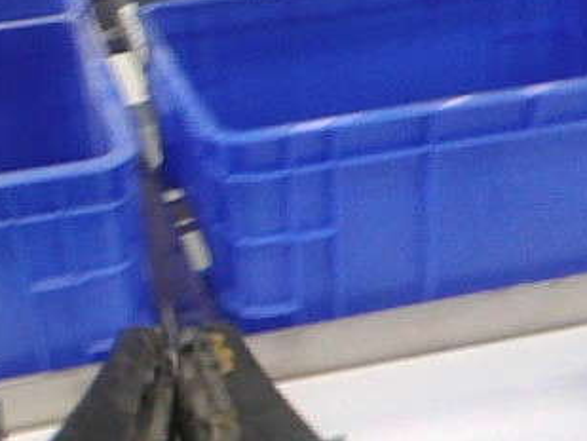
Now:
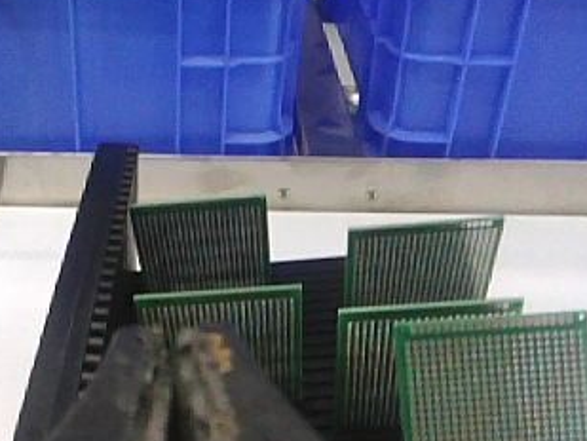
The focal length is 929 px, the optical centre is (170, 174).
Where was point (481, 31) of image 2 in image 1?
[301, 210]
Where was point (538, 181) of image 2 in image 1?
[384, 329]
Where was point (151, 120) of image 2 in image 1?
[12, 346]
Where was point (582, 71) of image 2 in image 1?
[398, 226]
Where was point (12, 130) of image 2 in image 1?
out of view
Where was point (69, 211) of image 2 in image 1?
out of view
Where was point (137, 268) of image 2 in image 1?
out of view
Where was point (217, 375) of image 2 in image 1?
on the gripper
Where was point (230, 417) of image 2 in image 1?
on the gripper
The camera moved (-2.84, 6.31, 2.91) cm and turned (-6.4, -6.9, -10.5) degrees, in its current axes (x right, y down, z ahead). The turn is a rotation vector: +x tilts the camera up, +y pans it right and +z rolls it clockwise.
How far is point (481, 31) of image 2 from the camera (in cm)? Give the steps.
Same point in image 1: (301, 210)
Lens distortion: small
With the camera's turn undone = (301, 210) rotated by (6.4, 6.9, 10.5) degrees = (418, 140)
Parallax in y = 140 - 31 = 109 px
Pixels from centre = 140 - 174 = -34 px
Depth = (focal length × move down - pixels from centre × move ahead) / parallax = (929 × 6.31 - (-34) × 2.91) / 109 = (5861.99 - (-98.94)) / 109 = 5960.93 / 109 = 54.7 cm
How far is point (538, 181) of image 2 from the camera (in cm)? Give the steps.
Same point in image 1: (384, 329)
Lens distortion: small
With the camera's turn undone = (384, 329) rotated by (6.4, 6.9, 10.5) degrees = (478, 275)
Parallax in y = 275 - 181 = 94 px
Pixels from centre = 275 - 174 = 101 px
Depth = (focal length × move down - pixels from centre × move ahead) / parallax = (929 × 6.31 - 101 × 2.91) / 94 = (5861.99 - 293.91) / 94 = 5568.08 / 94 = 59.2 cm
